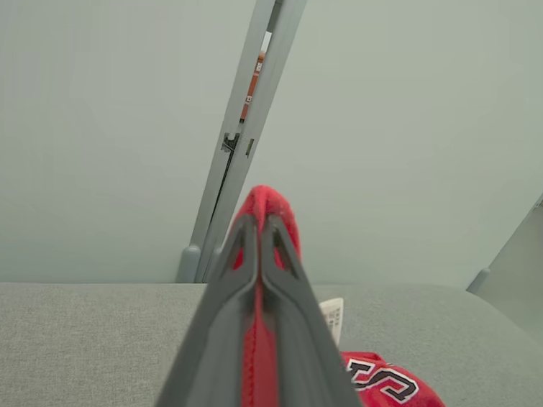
Question: Find the real distance, not the image one, between the spot at x=356, y=98 and the spot at x=262, y=115.
A. 46.0 cm B. 30.6 cm C. 20.3 cm
Answer: C

Question: I need to know which is nearer the camera, the spot at x=294, y=182 or the spot at x=262, y=115.
A. the spot at x=294, y=182 B. the spot at x=262, y=115
Answer: B

Question: How far away from the viewer does the spot at x=529, y=43 sit?
A. 80.5 cm B. 375.2 cm C. 173.7 cm
Answer: A

Question: How far does the camera sit from the spot at x=93, y=211?
A. 128.7 cm B. 32.1 cm C. 64.2 cm
Answer: C

Question: how far is the spot at x=93, y=211 from the spot at x=504, y=170 in real life
A. 56.4 cm B. 105.4 cm
Answer: B

